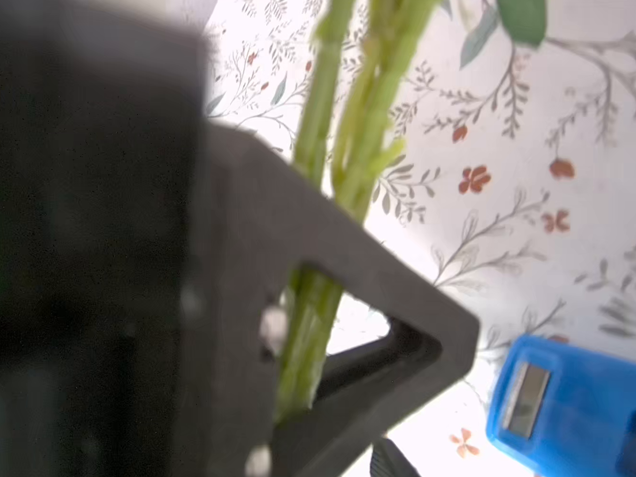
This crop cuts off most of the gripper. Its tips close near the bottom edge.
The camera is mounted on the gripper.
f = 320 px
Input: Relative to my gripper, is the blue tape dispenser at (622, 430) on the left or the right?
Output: right
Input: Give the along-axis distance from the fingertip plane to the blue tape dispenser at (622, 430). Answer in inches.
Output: 0.6
